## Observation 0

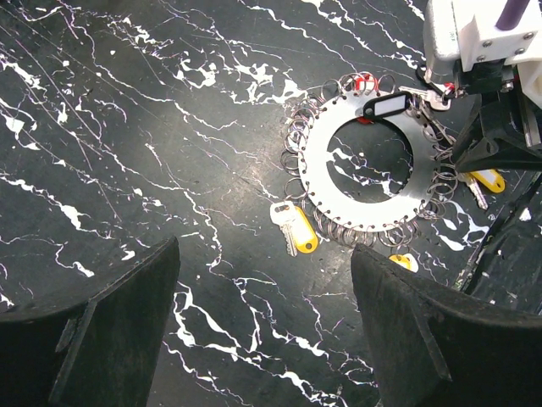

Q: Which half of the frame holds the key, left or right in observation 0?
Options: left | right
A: right
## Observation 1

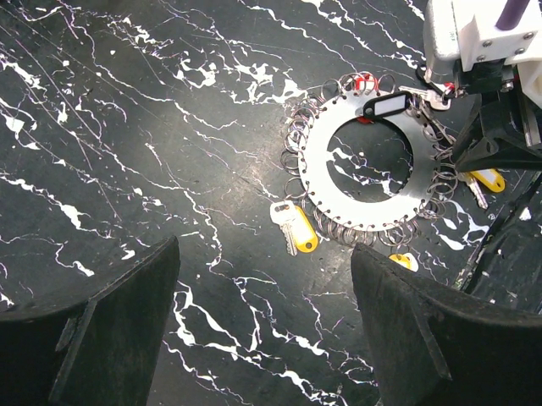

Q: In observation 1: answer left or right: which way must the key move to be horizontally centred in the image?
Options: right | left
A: left
